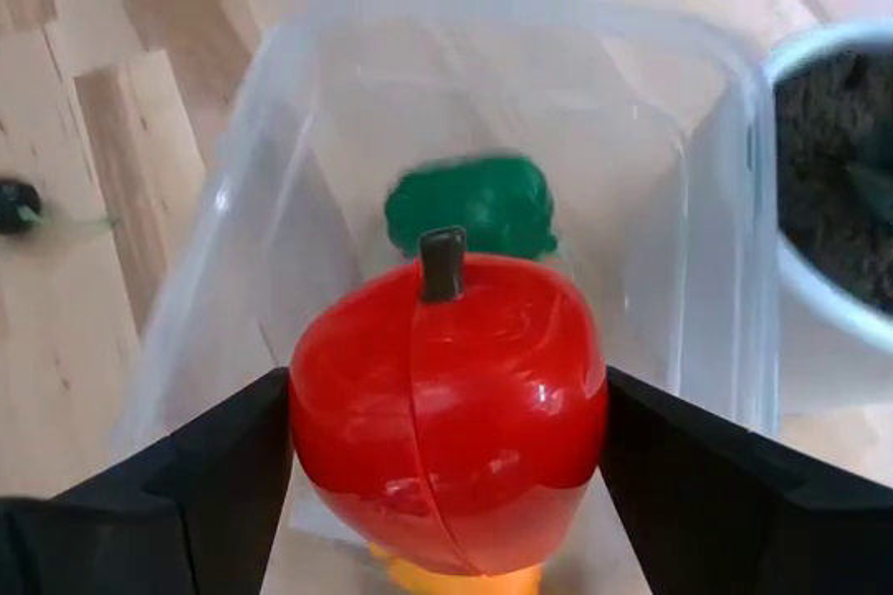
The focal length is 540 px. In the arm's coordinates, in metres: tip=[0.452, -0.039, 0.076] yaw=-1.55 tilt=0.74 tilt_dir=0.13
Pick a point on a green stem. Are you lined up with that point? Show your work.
Green stem: at (5, 202)
Spot straight below the gripper: (449, 389)
Offset right in the image ≈ -0.168 m
Offset up in the image ≈ 0.088 m
Image right, in the arm's axes = (cos(yaw), sin(yaw)) = (cos(-1.55), sin(-1.55)) = (0.021, -1.000)
Image up, in the arm's axes = (-sin(yaw), cos(yaw)) = (1.000, 0.021)
Move = offset right × image right + offset up × image up = -0.168 × (0.021, -1.000) + 0.088 × (1.000, 0.021) = (0.084, 0.170) m
New position = tip + move = (0.452, -0.039) + (0.084, 0.170) = (0.536, 0.131) m
Distance to move = √(0.084² + 0.170²) = 0.190 m
Lined up (within 0.02 m)? 0.190 ≥ 0.02, so no
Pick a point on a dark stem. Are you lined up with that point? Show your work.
Dark stem: at (442, 266)
Spot straight below the gripper: (449, 389)
Offset right in the image ≈ 0.000 m
Offset up in the image ≈ 0.014 m
Image right, in the arm's axes = (cos(yaw), sin(yaw)) = (cos(-1.55), sin(-1.55)) = (0.021, -1.000)
Image up, in the arm's axes = (-sin(yaw), cos(yaw)) = (1.000, 0.021)
Move = offset right × image right + offset up × image up = 0.000 × (0.021, -1.000) + 0.014 × (1.000, 0.021) = (0.014, 0.000) m
New position = tip + move = (0.452, -0.039) + (0.014, 0.000) = (0.466, -0.039) m
Distance to move = √(0.014² + 0.000²) = 0.014 m
Lined up (within 0.02 m)? 0.014 < 0.02, so yes
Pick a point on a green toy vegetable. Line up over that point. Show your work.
Green toy vegetable: at (470, 202)
Spot straight below the gripper: (449, 389)
Offset right in the image ≈ 0.008 m
Offset up in the image ≈ 0.066 m
Image right, in the arm's axes = (cos(yaw), sin(yaw)) = (cos(-1.55), sin(-1.55)) = (0.021, -1.000)
Image up, in the arm's axes = (-sin(yaw), cos(yaw)) = (1.000, 0.021)
Move = offset right × image right + offset up × image up = 0.008 × (0.021, -1.000) + 0.066 × (1.000, 0.021) = (0.066, -0.007) m
New position = tip + move = (0.452, -0.039) + (0.066, -0.007) = (0.518, -0.046) m
Distance to move = √(0.066² + (-0.007)²) = 0.066 m
Lined up already (within 0.02 m)? 0.066 ≥ 0.02, so no
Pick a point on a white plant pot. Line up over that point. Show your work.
White plant pot: at (834, 248)
Spot straight below the gripper: (449, 389)
Offset right in the image ≈ 0.091 m
Offset up in the image ≈ 0.034 m
Image right, in the arm's axes = (cos(yaw), sin(yaw)) = (cos(-1.55), sin(-1.55)) = (0.021, -1.000)
Image up, in the arm's axes = (-sin(yaw), cos(yaw)) = (1.000, 0.021)
Move = offset right × image right + offset up × image up = 0.091 × (0.021, -1.000) + 0.034 × (1.000, 0.021) = (0.036, -0.090) m
New position = tip + move = (0.452, -0.039) + (0.036, -0.090) = (0.488, -0.129) m
Distance to move = √(0.036² + (-0.090)²) = 0.097 m
Lined up already (within 0.02 m)? 0.097 ≥ 0.02, so no
